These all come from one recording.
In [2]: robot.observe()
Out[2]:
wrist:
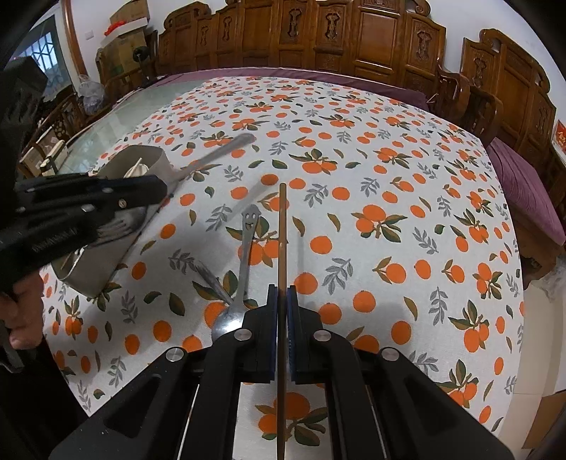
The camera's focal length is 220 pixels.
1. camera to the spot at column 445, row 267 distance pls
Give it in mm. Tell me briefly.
Looks like 185 millimetres.
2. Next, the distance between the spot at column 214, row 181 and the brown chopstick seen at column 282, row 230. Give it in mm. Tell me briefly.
Roughly 162 millimetres.
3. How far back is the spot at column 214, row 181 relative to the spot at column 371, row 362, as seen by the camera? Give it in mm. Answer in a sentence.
The gap is 201 millimetres.
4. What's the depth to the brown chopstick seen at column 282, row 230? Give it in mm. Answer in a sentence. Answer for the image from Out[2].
That's 151 millimetres.
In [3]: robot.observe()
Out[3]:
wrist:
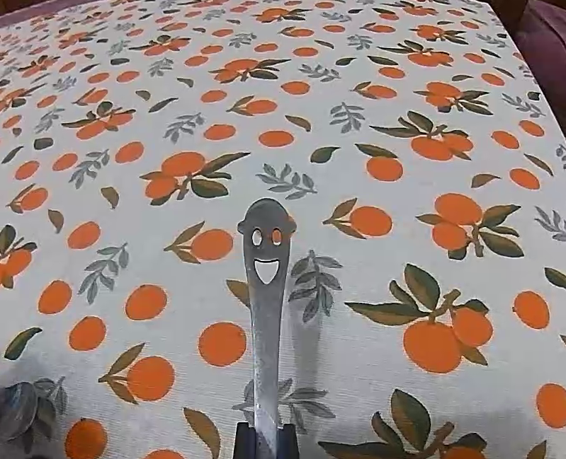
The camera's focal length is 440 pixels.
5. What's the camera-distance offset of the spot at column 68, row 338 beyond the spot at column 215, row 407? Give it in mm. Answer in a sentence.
It's 26 millimetres farther away.
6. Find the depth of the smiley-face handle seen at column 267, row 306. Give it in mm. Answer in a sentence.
Its depth is about 140 millimetres.
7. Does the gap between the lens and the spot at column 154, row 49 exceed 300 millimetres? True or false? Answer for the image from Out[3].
True.
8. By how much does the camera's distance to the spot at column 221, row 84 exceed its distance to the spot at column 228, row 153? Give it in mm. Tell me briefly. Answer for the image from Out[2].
Just about 223 millimetres.
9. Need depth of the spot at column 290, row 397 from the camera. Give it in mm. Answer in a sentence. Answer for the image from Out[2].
I'd estimate 137 millimetres.
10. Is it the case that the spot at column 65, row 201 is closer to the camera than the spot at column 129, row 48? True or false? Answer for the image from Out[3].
True.
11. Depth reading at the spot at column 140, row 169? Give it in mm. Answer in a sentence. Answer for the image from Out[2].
The spot at column 140, row 169 sits about 252 millimetres away.
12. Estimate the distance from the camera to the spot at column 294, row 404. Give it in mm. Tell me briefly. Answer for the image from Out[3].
Depth: 164 millimetres.
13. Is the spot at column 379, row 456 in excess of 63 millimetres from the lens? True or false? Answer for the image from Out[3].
True.
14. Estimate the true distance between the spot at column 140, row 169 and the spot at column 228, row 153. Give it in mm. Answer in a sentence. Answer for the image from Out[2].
I'd say 135 millimetres.
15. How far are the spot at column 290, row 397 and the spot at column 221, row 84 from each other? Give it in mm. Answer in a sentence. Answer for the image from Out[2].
I'd say 730 millimetres.
